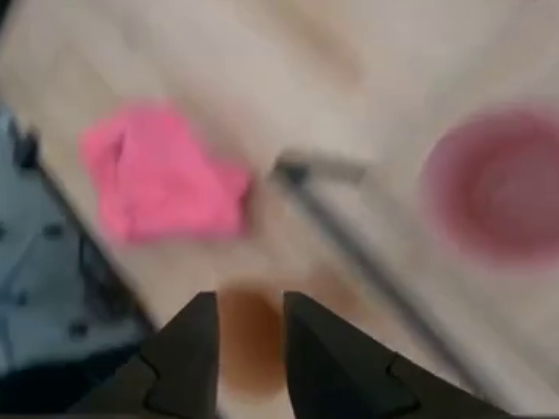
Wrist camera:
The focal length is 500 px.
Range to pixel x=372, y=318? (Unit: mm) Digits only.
418

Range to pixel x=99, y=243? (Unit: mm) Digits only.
565

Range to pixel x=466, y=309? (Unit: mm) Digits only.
387

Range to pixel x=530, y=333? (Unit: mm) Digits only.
331

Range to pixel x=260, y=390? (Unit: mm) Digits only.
463

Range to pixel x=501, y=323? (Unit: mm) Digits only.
377

